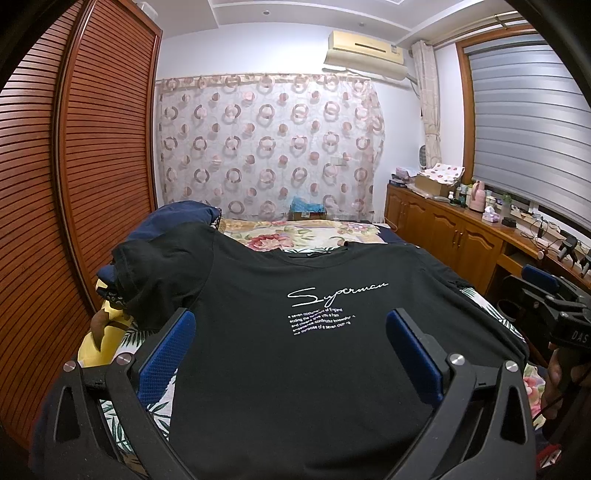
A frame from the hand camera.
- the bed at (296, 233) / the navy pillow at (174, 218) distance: 43.5 in
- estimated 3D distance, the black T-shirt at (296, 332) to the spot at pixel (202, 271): 6.8 in
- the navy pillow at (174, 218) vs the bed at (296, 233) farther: the bed
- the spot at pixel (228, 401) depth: 8.0 in
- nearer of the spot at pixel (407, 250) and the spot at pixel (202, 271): the spot at pixel (202, 271)
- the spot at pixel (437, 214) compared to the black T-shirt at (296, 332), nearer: the black T-shirt at (296, 332)
